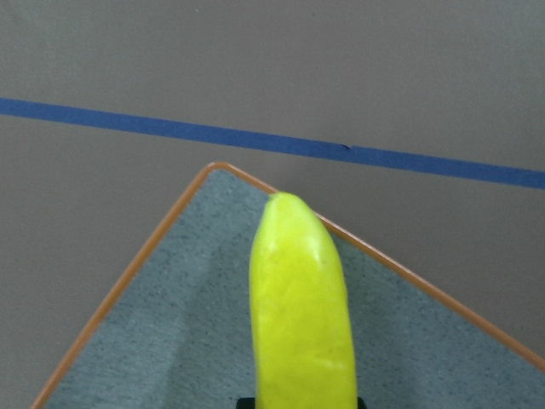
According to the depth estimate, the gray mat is 0.17 meters from the camera.
